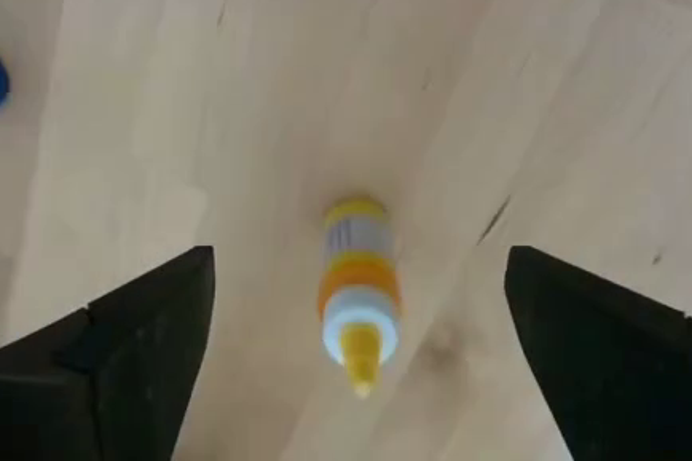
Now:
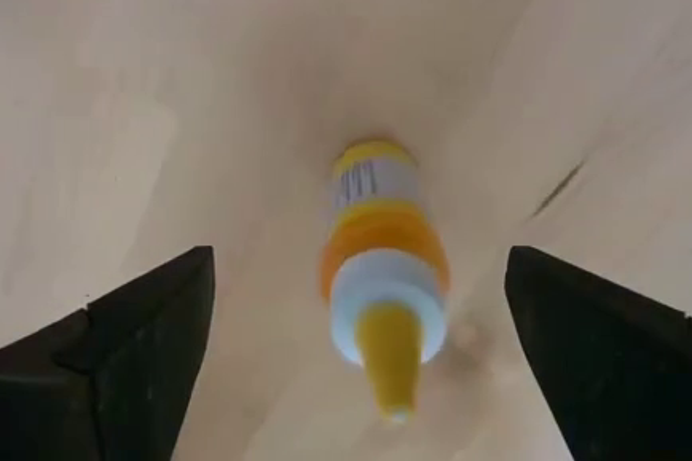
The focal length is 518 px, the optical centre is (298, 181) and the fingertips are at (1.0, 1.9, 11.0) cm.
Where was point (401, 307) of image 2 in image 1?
[369, 328]
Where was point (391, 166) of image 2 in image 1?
[364, 221]
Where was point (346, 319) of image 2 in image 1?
[334, 338]
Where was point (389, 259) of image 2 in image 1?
[360, 293]
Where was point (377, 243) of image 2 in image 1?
[352, 281]
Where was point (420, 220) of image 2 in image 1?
[381, 263]
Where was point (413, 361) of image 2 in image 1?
[376, 365]
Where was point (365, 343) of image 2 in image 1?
[347, 355]
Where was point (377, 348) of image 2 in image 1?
[353, 358]
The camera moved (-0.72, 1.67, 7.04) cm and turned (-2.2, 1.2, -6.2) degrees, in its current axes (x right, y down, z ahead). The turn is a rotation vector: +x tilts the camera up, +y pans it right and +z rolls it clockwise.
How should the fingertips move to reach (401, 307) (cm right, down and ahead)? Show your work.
In image 1: (369, 328)
Lens distortion: small
Without the rotation = (369, 328) rotated by (2.2, -1.2, 6.2) degrees = (342, 313)
Shift in x = 342 - 401 = -59 px
Pixels from centre = 342 - 298 = 44 px
Depth = (focal length * move right - pixels from centre * move ahead) / shift = (518 * (-0.72) - 44 * 7.04) / (-59) = (-372.96 - 309.76) / (-59) = -682.72 / (-59) = 11.6 cm
Right of the camera = (x - centre x) * depth / focal length = (401 - 298) * 11.6 / 518 = 2.3 cm
Down from the camera = (y - centre y) * depth / focal length = (307 - 181) * 11.6 / 518 = 2.8 cm
Offset = (right, down, depth) - fingertips = (2.3, 2.8, 11.6) - (1.0, 1.9, 11.0) = (1.3, 0.9, 0.6) cm
Would the fingertips close on that exact spot? maybe
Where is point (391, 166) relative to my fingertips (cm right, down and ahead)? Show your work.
In image 1: (364, 221)
Lens distortion: small
Without the rotation = (364, 221) rotated by (2.2, -1.2, 6.2) degrees = (349, 207)
Shift in x = 349 - 391 = -42 px
Pixels from centre = 349 - 298 = 51 px
Depth = (focal length * move right - pixels from centre * move ahead) / shift = (518 * (-0.72) - 51 * 7.04) / (-42) = (-372.96 - 359.04) / (-42) = -732 / (-42) = 17.4 cm
Right of the camera = (x - centre x) * depth / focal length = (391 - 298) * 17.4 / 518 = 3.1 cm
Down from the camera = (y - centre y) * depth / focal length = (166 - 181) * 17.4 / 518 = -0.5 cm
Offset = (right, down, depth) - fingertips = (3.1, -0.5, 17.4) - (1.0, 1.9, 11.0) = (2.1, -2.4, 6.4) cm
Would the fingertips close on that exact spot? no
